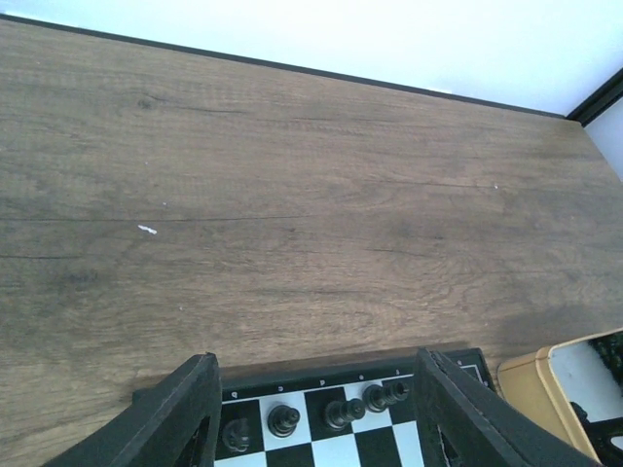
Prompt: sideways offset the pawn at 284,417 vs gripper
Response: 20 millimetres to the left.

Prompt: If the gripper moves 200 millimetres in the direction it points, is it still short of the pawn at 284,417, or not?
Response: No.

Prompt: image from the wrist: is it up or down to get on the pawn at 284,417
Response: Down.

